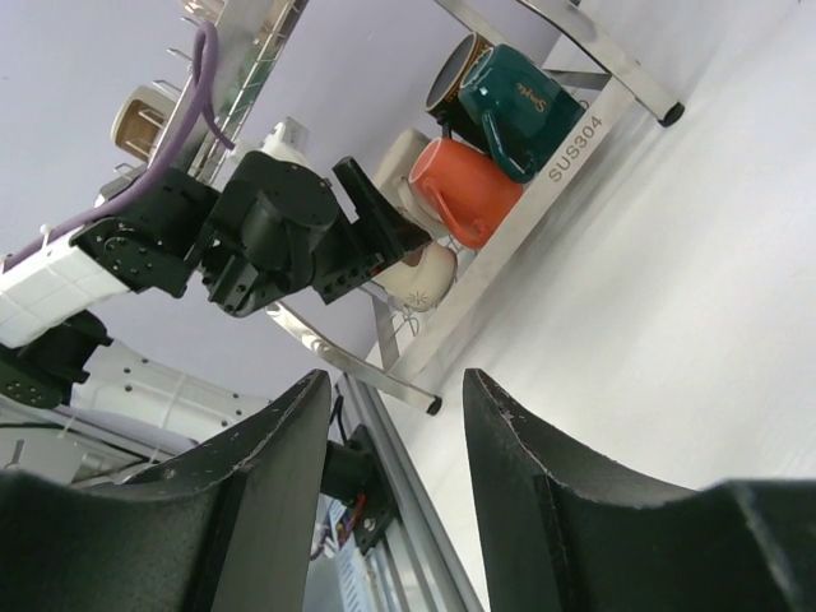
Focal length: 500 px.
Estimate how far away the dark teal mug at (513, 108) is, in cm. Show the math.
Physical size ~ 8.2 cm
Opposite edges: (487, 139), (544, 73)
Size in pixels = sqrt((544 - 487)**2 + (139 - 73)**2) = 87 px
Distance from the camera = focal length * physical size / size in pixels = 500 * 8.2 / 87 = 47.1 cm
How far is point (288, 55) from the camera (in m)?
0.747
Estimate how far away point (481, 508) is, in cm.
11.4
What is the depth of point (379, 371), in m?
0.531
